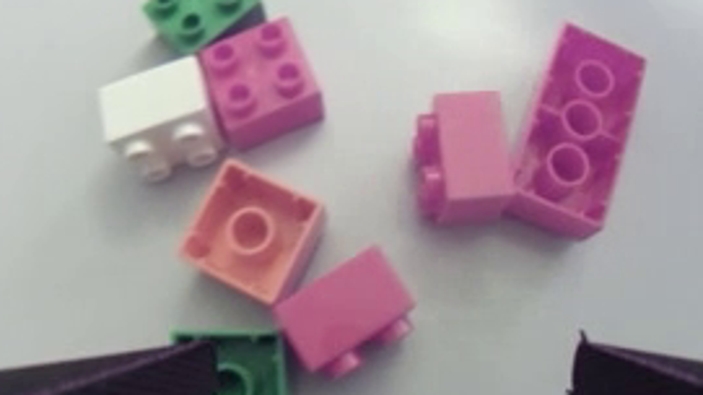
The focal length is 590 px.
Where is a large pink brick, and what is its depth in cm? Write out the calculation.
Location: (574, 131)
Edge pixels: (532, 120), (623, 145)
Size in the image = √((623 - 532)² + (145 - 120)²) = 94 px
Actual size ≈ 3.0 cm
Depth = focal length · actual size / size in the image = 590 · 3.0 / 94 = 18.8 cm
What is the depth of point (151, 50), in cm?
19.9
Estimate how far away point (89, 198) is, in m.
0.182
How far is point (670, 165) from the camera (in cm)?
19.3
